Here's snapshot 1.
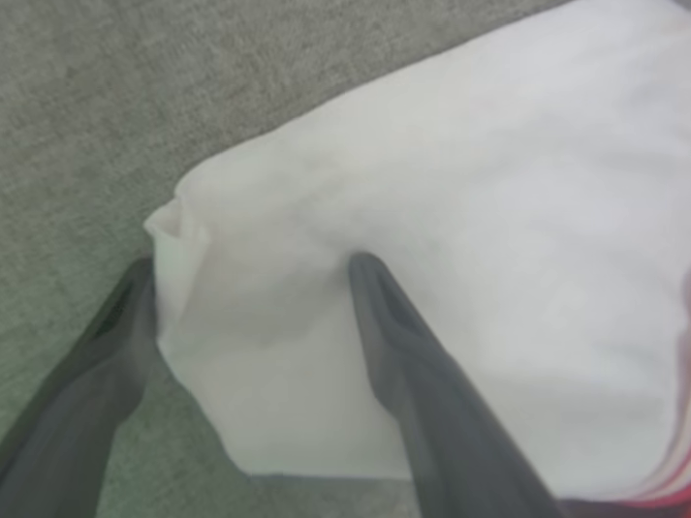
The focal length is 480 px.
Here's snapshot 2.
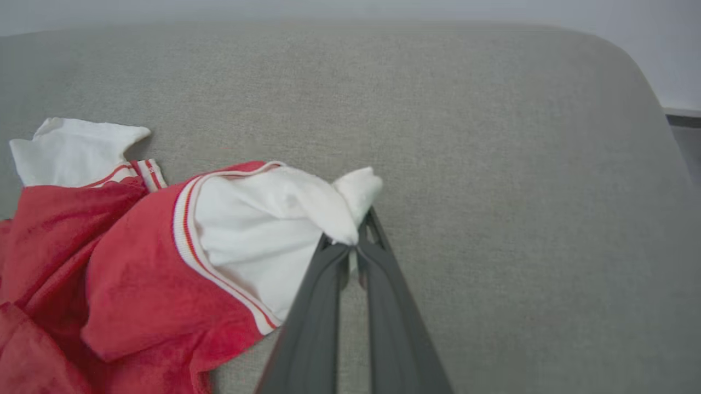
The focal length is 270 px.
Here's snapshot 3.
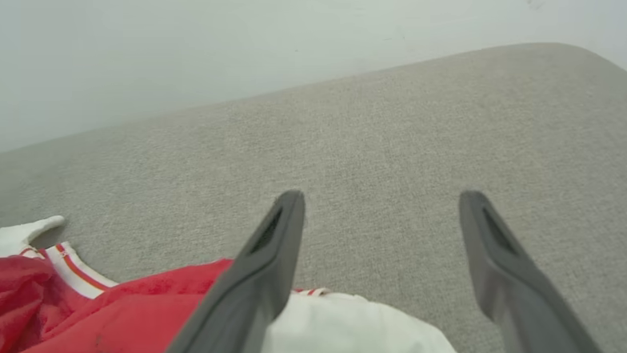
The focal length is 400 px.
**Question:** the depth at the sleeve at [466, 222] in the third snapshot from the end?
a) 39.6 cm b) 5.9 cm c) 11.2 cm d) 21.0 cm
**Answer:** c

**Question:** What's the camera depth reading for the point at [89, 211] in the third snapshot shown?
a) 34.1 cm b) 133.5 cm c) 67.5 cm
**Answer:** a

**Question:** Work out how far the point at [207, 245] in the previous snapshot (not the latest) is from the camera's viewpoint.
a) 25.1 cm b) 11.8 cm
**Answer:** b

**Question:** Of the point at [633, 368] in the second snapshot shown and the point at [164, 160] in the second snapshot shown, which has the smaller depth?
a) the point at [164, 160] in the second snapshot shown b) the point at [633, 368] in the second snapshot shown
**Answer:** b

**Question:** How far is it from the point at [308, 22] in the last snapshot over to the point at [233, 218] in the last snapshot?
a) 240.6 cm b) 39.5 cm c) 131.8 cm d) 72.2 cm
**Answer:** b

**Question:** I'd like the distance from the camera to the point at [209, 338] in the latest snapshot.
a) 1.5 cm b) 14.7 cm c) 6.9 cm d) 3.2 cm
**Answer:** c

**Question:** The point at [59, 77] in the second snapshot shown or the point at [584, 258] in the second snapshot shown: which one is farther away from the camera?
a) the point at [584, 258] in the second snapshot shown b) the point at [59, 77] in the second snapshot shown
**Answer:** b

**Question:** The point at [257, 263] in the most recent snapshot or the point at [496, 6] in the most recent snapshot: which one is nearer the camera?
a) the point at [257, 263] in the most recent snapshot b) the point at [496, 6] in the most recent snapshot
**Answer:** a

